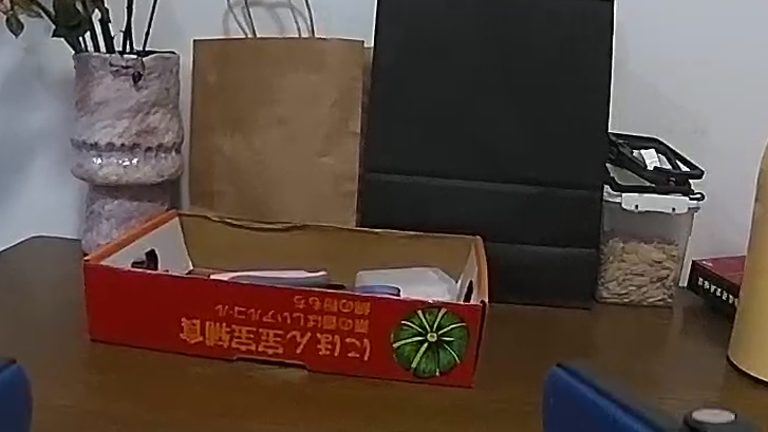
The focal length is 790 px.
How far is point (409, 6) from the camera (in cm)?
81.3
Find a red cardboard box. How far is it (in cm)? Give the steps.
Pixel: (143, 292)
Edge pixels: (83, 279), (484, 313)
Span in pixels = sqrt((484 - 83)^2 + (313 - 279)^2) = 402 px
Physical span: about 33.0 cm
Depth = focal length * physical span / span in pixels = 790 * 33.0 / 402 = 64.9 cm
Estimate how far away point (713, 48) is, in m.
0.848
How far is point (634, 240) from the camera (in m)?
0.800
